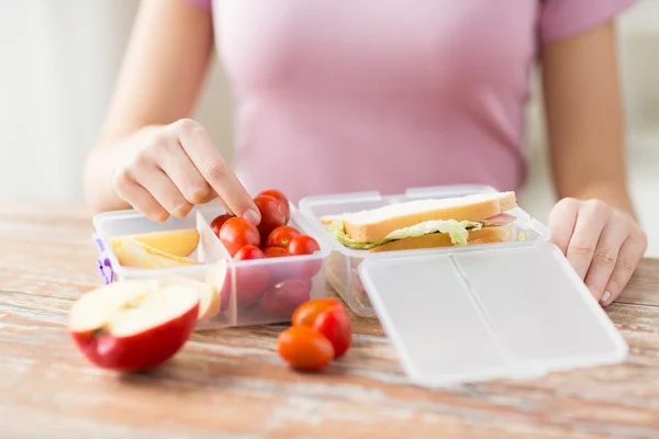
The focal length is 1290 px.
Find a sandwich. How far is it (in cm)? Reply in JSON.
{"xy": [428, 223], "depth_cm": 80.5}
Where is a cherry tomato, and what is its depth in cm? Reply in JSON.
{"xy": [304, 348], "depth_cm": 71.4}
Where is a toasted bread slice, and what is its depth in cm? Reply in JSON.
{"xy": [423, 212], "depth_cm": 81.8}
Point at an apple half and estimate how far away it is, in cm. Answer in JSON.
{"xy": [133, 323], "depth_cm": 70.9}
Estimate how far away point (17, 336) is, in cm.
76.9
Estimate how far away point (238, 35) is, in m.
1.094
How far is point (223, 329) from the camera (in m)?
0.778
